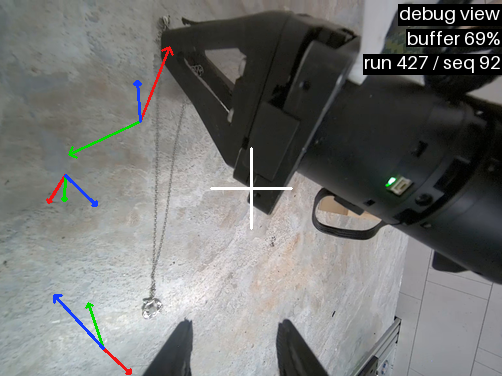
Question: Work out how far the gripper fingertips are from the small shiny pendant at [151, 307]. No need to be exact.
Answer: 4 inches.

